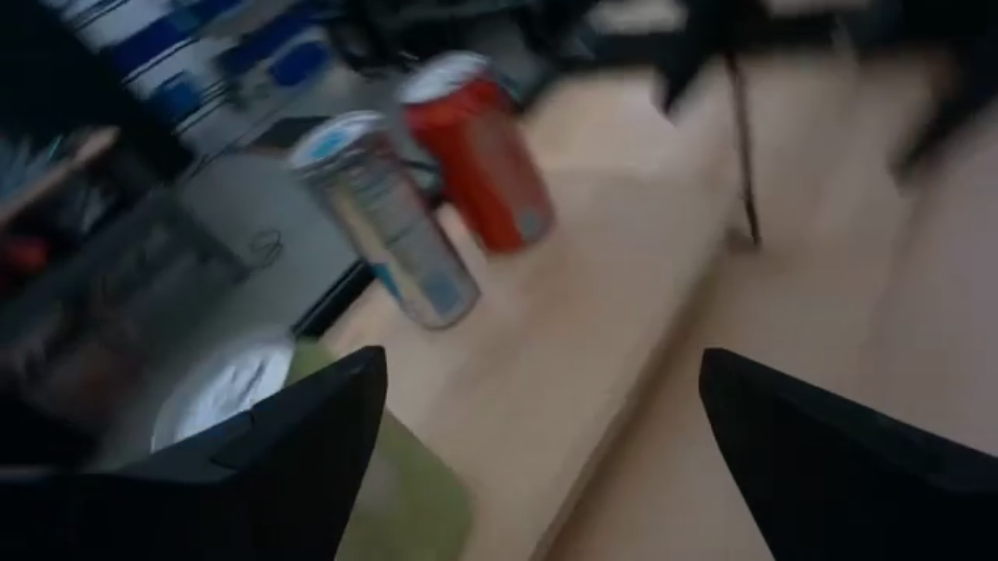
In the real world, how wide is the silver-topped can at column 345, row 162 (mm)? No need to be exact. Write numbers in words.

forty-seven millimetres

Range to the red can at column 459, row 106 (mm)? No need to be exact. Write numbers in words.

two hundred eighty-five millimetres

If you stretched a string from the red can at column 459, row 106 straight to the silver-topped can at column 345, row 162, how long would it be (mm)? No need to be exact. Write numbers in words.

seventy-five millimetres

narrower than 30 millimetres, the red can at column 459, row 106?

no

